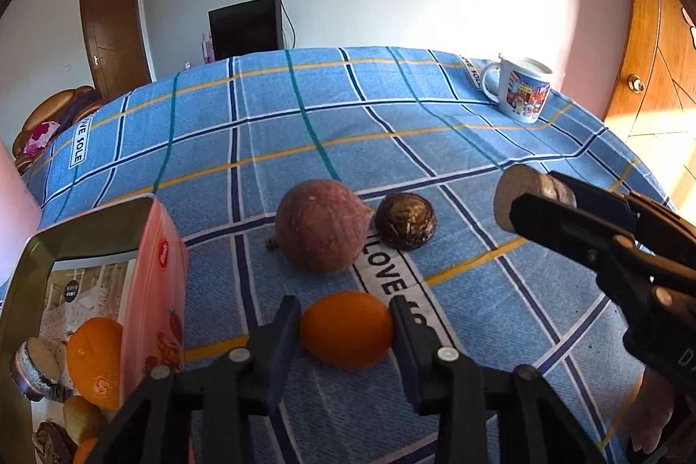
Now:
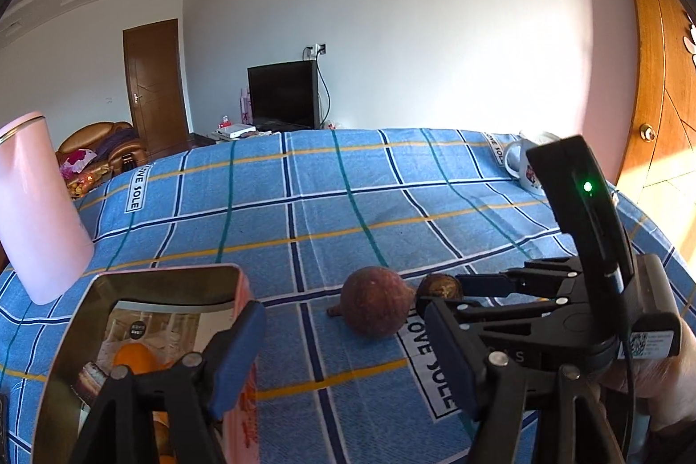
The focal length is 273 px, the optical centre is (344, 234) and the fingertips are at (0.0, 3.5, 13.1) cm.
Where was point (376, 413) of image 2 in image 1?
[327, 378]
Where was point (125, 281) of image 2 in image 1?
[58, 238]
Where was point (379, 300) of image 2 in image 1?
[320, 221]
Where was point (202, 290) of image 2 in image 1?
[131, 234]
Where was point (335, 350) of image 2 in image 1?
[275, 292]
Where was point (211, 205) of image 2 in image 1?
[152, 142]
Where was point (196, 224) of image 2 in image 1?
[135, 165]
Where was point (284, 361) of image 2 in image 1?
[213, 310]
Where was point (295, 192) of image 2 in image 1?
[241, 115]
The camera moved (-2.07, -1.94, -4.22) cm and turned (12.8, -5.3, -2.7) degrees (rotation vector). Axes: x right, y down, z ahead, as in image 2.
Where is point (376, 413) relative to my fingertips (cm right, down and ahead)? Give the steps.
Same point in image 1: (327, 378)
Lens distortion: too large to triangulate
Estimated depth ≈ 13.6 cm
Right of the camera ≈ 1.9 cm
Down from the camera ≈ 10.6 cm
From the fingertips = (right, down, depth) - fingertips = (1.9, 10.6, 13.6) - (0.0, 3.5, 13.1) = (1.9, 7.1, 0.5) cm
Between the fingers? no
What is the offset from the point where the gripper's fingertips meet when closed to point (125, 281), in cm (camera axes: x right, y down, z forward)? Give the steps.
Same point in image 1: (58, 238)
Lens distortion: too large to triangulate
Estimated depth ≈ 17.4 cm
Right of the camera ≈ -18.6 cm
Down from the camera ≈ 4.0 cm
From the fingertips = (right, down, depth) - fingertips = (-18.6, 4.0, 17.4) - (0.0, 3.5, 13.1) = (-18.6, 0.5, 4.3) cm
Between the fingers? no
